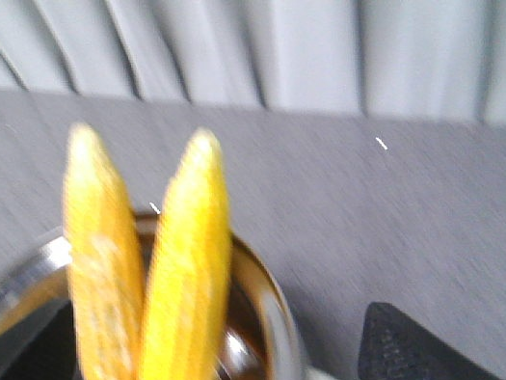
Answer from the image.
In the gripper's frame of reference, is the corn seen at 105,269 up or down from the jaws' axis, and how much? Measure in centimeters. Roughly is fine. 7 down
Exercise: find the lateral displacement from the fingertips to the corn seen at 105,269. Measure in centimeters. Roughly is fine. 7 left
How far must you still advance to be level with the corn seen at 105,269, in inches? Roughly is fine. 7
